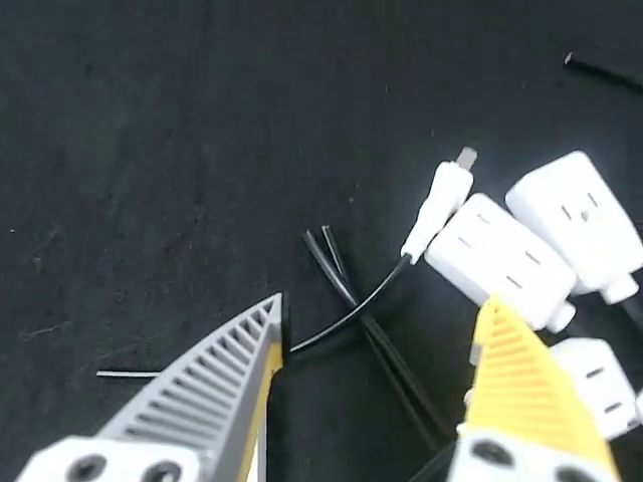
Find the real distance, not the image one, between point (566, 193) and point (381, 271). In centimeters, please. 7.6 cm.
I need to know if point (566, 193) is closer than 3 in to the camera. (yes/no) No.
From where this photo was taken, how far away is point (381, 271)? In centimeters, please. 18.5 cm.
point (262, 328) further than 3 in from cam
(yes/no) Yes.
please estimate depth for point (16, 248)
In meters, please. 0.188 m.
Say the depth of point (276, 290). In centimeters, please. 18.2 cm.
